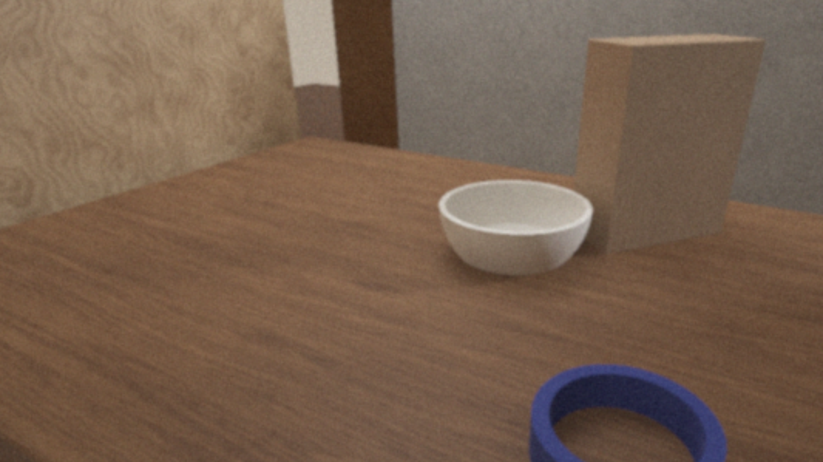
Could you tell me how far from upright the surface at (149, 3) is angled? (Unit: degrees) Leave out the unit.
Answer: 0
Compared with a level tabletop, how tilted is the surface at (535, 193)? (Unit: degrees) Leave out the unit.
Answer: 81
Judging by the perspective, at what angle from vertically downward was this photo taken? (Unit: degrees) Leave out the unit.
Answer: 67
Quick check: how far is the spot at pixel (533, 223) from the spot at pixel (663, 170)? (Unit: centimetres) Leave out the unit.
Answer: 13.1
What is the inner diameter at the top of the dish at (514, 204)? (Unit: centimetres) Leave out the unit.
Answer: 12.6
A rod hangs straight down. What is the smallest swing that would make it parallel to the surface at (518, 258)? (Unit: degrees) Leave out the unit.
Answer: 22
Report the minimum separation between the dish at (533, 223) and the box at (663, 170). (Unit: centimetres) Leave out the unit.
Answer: 0.6
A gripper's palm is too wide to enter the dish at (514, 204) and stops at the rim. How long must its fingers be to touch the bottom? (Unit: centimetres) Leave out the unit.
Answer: 3.9
